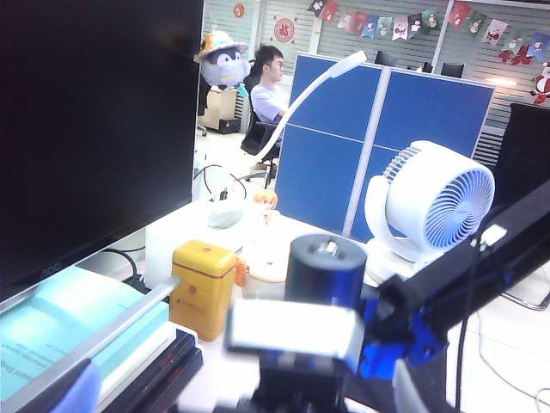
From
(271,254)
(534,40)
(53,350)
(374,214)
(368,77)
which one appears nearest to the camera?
(53,350)

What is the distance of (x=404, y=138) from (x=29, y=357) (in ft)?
7.844

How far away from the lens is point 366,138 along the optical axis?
8.305ft

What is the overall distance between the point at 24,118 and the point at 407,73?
2.380m

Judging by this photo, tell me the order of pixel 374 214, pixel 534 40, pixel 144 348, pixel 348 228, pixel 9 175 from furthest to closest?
pixel 534 40 > pixel 348 228 > pixel 374 214 > pixel 144 348 > pixel 9 175

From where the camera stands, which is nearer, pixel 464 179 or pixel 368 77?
pixel 464 179

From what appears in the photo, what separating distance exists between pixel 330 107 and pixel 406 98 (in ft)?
1.559

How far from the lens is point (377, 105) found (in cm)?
246.0

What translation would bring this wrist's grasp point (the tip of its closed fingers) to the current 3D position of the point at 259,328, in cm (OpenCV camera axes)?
(-0.3, 2.5, 10.8)

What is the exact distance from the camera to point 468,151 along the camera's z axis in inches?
93.45

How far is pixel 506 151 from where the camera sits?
2699 mm

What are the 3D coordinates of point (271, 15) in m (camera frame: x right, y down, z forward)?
(-0.138, -2.355, 4.797)

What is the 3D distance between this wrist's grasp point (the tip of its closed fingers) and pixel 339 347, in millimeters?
109

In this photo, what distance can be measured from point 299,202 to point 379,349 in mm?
2506

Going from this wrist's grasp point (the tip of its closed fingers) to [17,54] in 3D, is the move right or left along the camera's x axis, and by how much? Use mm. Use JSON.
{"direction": "left", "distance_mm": 202}

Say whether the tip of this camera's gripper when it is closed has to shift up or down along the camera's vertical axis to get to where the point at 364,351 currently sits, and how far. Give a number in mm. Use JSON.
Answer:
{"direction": "down", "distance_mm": 81}

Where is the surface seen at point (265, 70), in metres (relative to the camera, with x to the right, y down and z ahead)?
(-0.130, -1.088, 3.097)

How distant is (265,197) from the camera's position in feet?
2.951

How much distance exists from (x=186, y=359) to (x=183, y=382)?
2.8cm

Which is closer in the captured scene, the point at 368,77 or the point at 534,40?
the point at 368,77

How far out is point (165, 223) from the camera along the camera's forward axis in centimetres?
67.1

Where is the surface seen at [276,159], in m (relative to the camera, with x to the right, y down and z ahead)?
(-0.053, -0.414, 3.357)

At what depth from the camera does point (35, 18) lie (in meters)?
0.317

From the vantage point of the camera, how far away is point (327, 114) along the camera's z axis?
2.596 m

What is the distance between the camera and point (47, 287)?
0.498 m

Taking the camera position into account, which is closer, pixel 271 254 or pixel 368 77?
pixel 271 254

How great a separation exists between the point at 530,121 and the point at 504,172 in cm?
37.3
